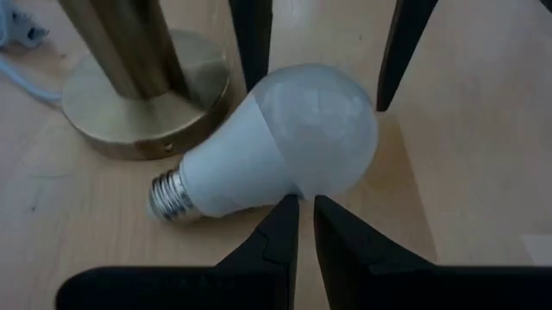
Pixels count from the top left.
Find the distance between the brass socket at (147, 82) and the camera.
15 centimeters
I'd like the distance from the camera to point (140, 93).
16 centimeters
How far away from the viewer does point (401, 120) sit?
18 centimeters
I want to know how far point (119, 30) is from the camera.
13 centimeters
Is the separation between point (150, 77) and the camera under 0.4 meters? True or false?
True
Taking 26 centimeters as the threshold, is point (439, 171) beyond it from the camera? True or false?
False
